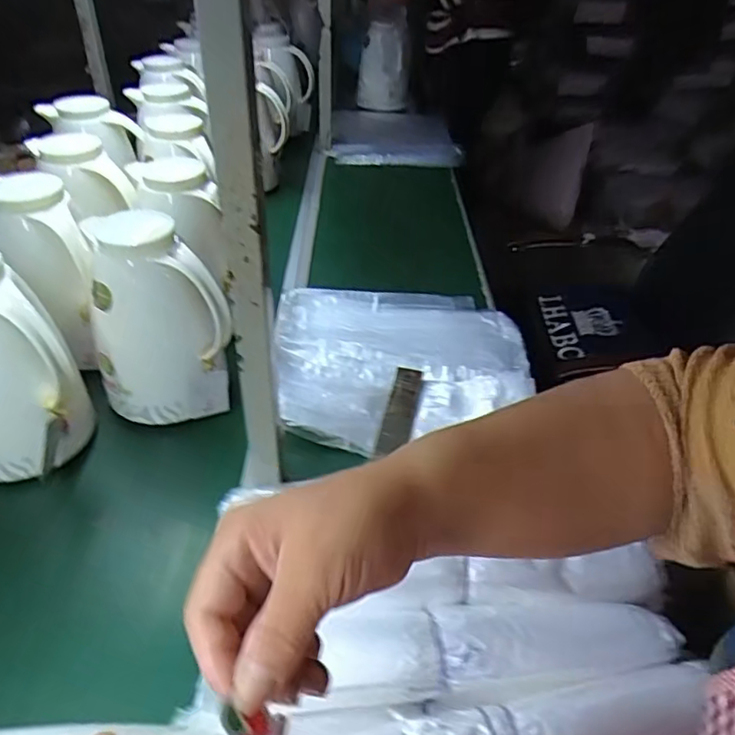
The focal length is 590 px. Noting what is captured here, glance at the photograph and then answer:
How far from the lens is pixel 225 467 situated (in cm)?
81.6

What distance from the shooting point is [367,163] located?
164.3 centimetres

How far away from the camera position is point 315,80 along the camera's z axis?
1.62 m

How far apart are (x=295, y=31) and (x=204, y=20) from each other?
238.4 cm

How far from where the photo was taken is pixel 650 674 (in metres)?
0.47

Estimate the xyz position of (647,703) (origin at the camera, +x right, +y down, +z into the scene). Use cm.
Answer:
(21.3, 25.4, 45.0)

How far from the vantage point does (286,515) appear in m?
0.25

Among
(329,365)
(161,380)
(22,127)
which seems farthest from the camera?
(22,127)

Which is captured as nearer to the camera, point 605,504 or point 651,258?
point 605,504

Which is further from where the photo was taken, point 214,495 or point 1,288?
point 214,495

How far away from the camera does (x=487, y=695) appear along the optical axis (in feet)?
1.53

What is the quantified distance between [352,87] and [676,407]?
219.4 cm

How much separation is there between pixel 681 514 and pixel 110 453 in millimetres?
666

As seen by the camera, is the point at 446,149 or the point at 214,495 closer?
the point at 214,495

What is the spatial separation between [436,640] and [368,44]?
5.962ft

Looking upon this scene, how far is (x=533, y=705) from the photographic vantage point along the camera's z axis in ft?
1.48

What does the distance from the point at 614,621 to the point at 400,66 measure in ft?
5.98

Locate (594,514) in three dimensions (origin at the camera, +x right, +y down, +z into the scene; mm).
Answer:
(119, 77, 311)

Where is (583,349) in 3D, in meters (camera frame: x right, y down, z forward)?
(0.477, -0.040, 1.311)

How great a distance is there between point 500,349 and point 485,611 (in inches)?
21.02

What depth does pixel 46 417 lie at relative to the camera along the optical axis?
66.8cm

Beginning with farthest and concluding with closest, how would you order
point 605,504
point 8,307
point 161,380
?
1. point 161,380
2. point 8,307
3. point 605,504

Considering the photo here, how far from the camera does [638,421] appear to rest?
0.33 m
